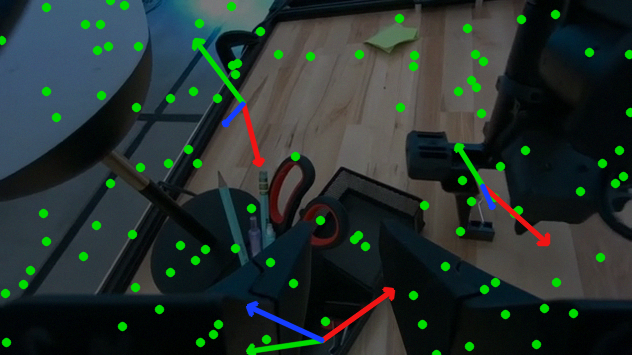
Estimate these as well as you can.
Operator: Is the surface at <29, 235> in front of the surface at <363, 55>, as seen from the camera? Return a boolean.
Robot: False
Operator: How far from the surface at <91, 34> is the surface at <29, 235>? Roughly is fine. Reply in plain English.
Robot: 216 centimeters
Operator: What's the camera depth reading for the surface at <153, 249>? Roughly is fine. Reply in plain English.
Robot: About 39 centimeters.
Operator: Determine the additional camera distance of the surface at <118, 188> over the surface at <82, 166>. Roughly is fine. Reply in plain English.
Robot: Roughly 158 centimeters.
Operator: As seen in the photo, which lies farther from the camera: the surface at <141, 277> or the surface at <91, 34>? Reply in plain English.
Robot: The surface at <141, 277> is farther.
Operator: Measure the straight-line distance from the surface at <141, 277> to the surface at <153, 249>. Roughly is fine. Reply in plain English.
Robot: About 4 centimeters apart.
